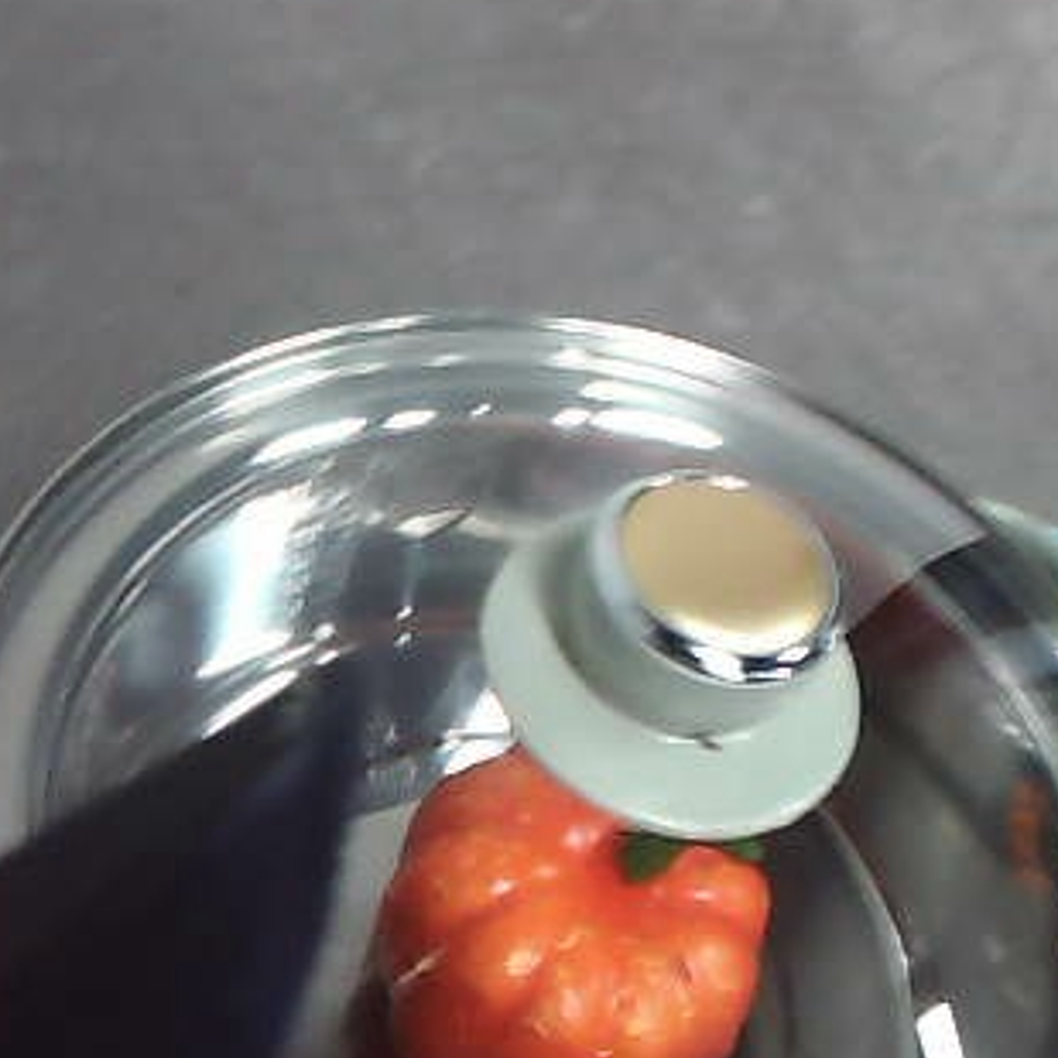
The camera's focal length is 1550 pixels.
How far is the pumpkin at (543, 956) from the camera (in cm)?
31.2
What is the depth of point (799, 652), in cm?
25.6
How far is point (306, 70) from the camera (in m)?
0.666
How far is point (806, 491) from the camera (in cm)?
38.9
